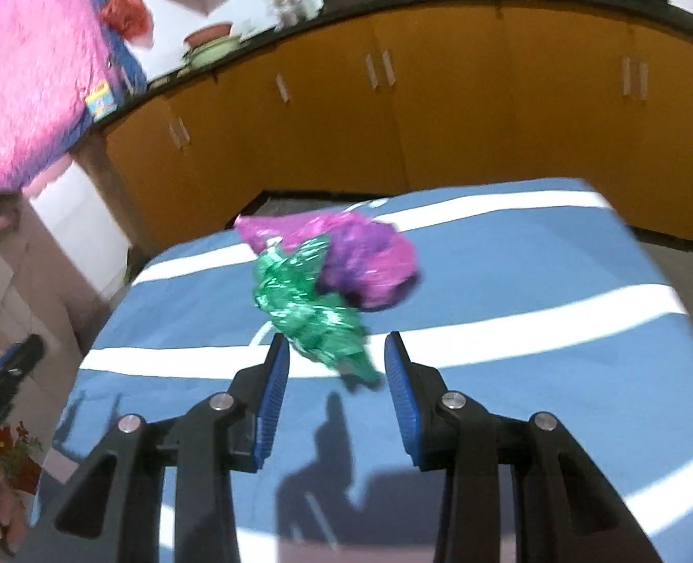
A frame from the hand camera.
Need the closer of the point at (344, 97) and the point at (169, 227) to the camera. Between the point at (169, 227) and the point at (344, 97), the nearer to the camera turns out to be the point at (344, 97).
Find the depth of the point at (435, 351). The point at (435, 351) appears at a camera distance of 18.4 centimetres.
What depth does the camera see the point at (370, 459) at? Judging by eye, the point at (370, 459) is 14.8 centimetres from the camera.
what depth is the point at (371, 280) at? In camera coordinates, the point at (371, 280) has a depth of 19.9 centimetres.
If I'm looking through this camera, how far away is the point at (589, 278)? Measured from the camera, the point at (589, 278) is 17.8 centimetres away.
